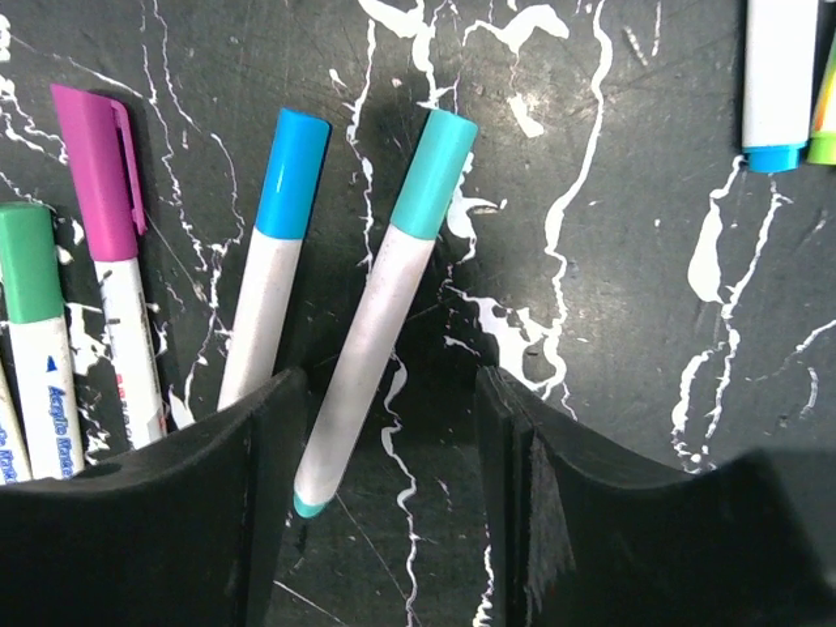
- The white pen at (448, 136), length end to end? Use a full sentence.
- At its longest, the white pen at (448, 136) measures roughly 4.8 inches.
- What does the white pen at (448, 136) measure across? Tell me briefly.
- The white pen at (448, 136) is approximately 0.5 inches in width.
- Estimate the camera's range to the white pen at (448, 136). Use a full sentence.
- The camera depth at the white pen at (448, 136) is 4.8 inches.
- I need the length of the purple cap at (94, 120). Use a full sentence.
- The overall length of the purple cap at (94, 120) works out to 1.6 inches.
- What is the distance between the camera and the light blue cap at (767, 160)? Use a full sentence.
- In this image, the depth of the light blue cap at (767, 160) is roughly 4.9 inches.
